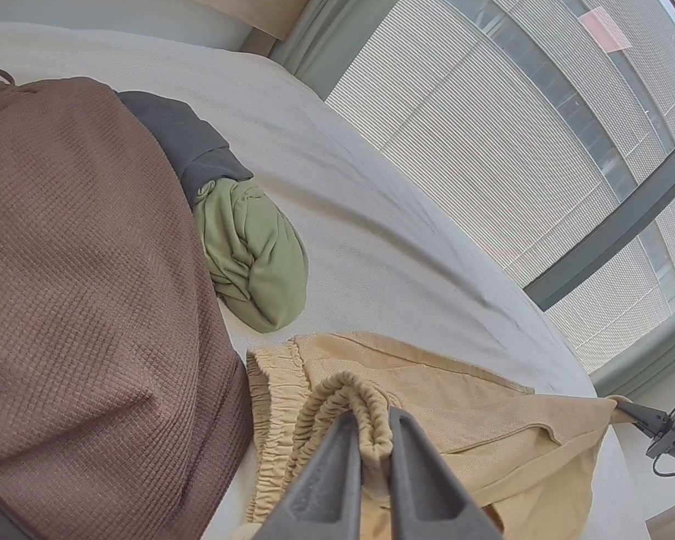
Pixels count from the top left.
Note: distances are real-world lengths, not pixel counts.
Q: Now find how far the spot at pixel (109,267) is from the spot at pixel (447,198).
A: ~49.4 in.
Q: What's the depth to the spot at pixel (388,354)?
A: ~9.8 in.
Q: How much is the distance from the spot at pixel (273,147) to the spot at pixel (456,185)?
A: ~38.1 in.
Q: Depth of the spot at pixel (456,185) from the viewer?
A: ~44.9 in.
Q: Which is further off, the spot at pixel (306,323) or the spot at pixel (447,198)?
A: The spot at pixel (447,198).
